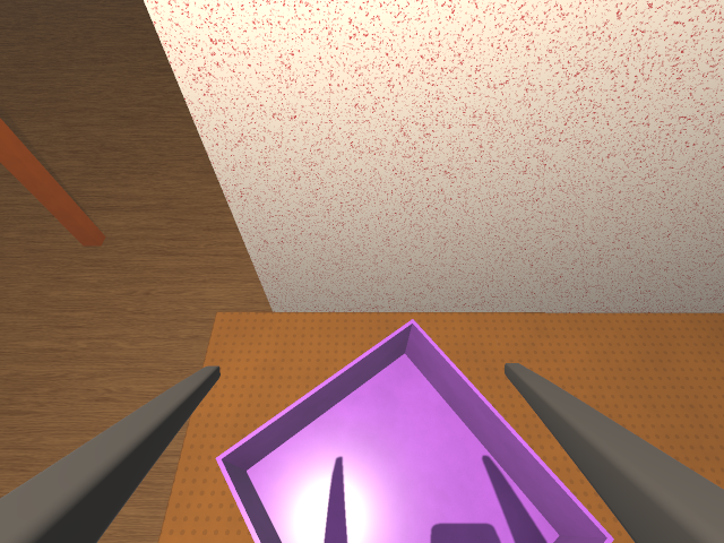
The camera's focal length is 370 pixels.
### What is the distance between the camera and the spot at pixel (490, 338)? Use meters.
Depth: 0.472 m.

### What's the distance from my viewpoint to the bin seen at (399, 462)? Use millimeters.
Roughly 389 mm.

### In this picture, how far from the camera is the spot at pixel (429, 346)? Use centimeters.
The camera is 38.3 cm from the spot at pixel (429, 346).

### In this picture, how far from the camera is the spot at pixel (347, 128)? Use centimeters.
Looks like 45.7 cm.

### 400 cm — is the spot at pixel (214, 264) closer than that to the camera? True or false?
true

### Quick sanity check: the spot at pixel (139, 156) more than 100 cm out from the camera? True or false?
true

